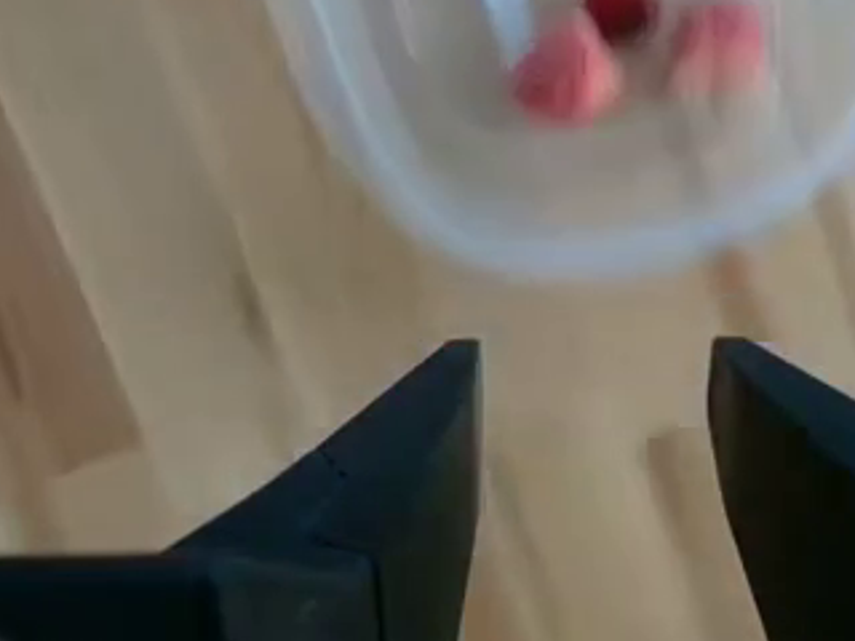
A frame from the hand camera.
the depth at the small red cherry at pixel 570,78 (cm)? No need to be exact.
25

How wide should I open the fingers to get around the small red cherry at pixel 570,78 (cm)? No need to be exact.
3

